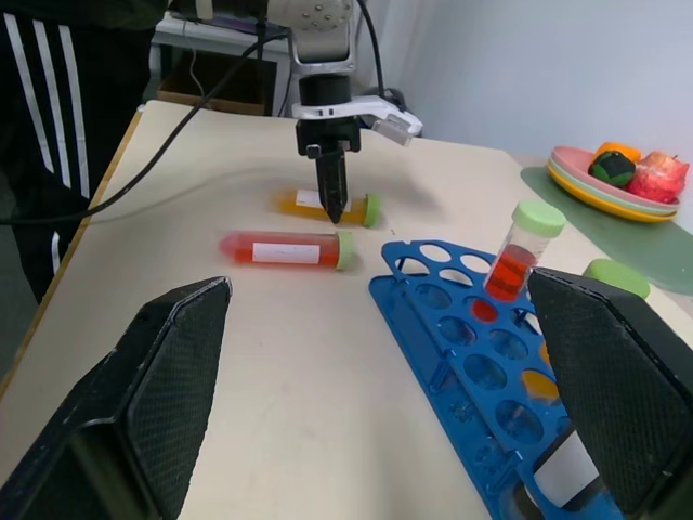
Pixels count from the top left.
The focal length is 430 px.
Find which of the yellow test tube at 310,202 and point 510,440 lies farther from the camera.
yellow test tube at 310,202
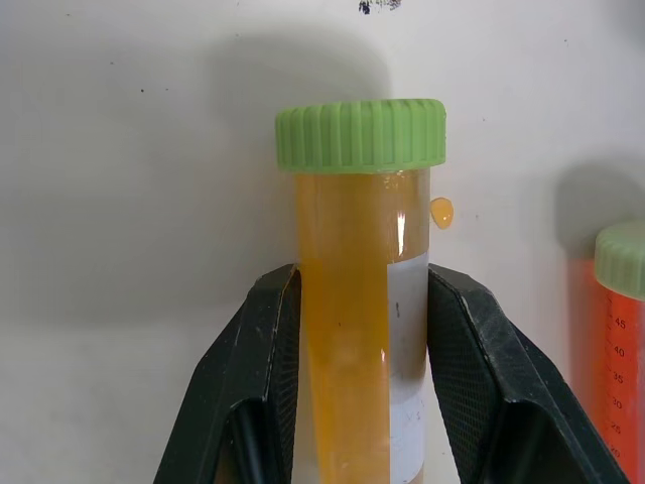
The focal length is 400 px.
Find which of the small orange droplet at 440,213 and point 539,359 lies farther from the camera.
small orange droplet at 440,213
